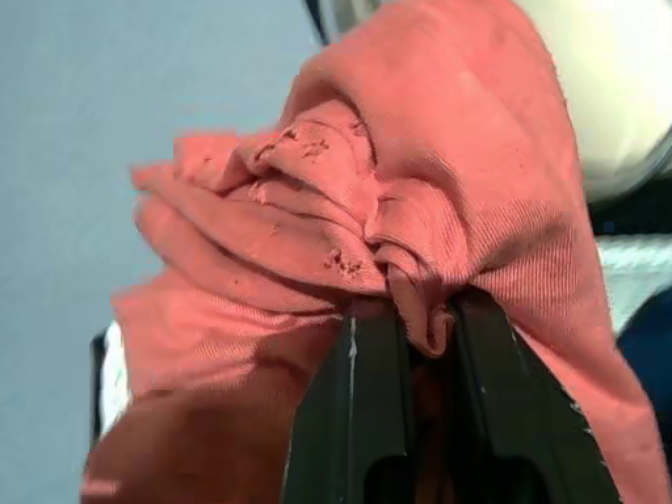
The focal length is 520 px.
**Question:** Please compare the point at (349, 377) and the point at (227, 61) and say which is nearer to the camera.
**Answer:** the point at (349, 377)

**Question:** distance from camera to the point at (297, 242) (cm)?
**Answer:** 11.5 centimeters

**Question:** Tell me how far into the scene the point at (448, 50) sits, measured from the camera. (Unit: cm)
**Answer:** 11.4 centimeters

